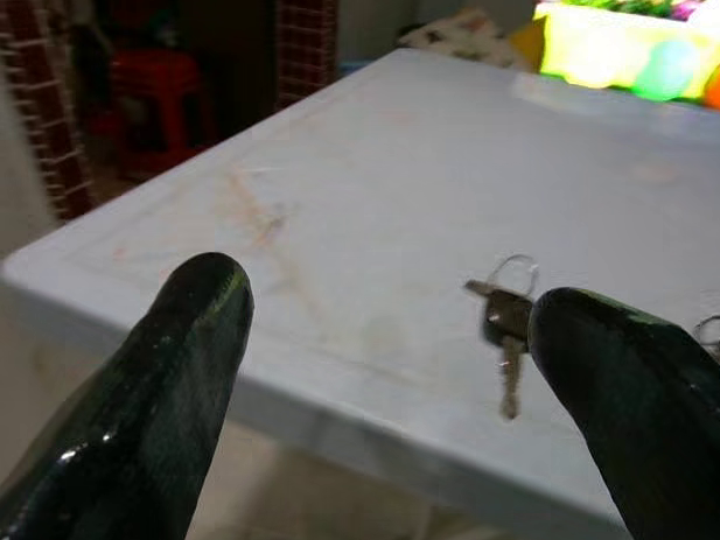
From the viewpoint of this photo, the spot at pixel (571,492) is 18.6 cm away.
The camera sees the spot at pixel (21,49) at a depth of 56.8 cm.
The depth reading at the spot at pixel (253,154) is 40.9 cm.
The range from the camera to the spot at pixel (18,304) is 26.7 cm.
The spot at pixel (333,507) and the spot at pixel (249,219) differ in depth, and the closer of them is the spot at pixel (249,219).
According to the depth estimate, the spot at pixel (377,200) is 36.7 cm from the camera.
